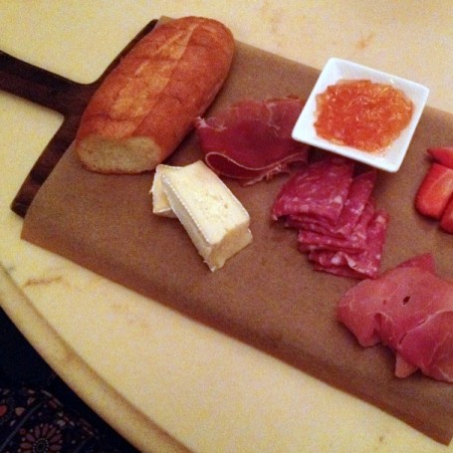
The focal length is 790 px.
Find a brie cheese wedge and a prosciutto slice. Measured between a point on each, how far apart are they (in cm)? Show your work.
Brie cheese wedge: at (205, 211), depth ≈ 57.1 cm
Prosciutto slice: at (414, 318), depth ≈ 54.4 cm
Difference in the image plane ≈ 16.4 cm
Depth difference = 57.1 - 54.4 = 2.7 cm
Total distance = √(difference in the image plane² + depth difference²) = √(16.4² + 2.7²) = 16.6 cm
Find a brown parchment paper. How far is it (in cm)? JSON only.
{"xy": [273, 258], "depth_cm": 58.6}
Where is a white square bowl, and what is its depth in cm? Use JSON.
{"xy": [350, 152], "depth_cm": 59.6}
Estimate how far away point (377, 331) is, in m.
0.553
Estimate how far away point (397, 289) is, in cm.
56.1
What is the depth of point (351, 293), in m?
0.565
